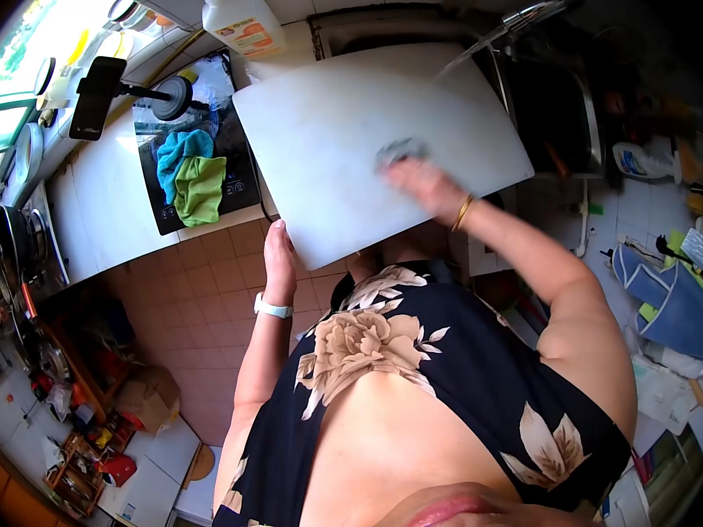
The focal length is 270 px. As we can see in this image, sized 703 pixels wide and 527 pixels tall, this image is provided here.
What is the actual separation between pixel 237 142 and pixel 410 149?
0.337m

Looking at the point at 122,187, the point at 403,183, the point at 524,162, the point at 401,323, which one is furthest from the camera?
the point at 122,187

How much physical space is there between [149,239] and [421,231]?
3.727ft

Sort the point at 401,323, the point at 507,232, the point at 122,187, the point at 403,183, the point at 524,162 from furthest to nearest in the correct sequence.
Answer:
the point at 122,187, the point at 524,162, the point at 403,183, the point at 507,232, the point at 401,323

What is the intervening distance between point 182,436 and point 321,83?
9.533 feet

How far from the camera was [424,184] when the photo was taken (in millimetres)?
417

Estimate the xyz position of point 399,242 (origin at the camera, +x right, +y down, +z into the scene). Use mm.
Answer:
(219, -97, 1227)

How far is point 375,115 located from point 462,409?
0.471m

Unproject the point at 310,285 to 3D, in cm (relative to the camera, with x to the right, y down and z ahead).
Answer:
(-23.4, 12.6, 152.2)

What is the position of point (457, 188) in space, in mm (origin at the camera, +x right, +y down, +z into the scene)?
(175, -124, 409)

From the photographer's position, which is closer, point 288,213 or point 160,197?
point 288,213

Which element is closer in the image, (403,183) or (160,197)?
(403,183)

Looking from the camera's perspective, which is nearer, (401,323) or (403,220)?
(401,323)

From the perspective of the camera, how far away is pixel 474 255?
1.090m

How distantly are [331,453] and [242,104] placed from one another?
0.557 m

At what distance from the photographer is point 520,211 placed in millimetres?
1247

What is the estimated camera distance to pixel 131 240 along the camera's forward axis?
600 millimetres

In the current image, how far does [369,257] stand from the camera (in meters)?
1.411

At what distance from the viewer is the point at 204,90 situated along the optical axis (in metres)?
0.432

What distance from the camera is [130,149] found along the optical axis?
0.531 m

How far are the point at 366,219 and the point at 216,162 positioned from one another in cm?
32.4

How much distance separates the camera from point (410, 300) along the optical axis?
0.319 m

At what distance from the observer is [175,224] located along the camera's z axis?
1.761ft
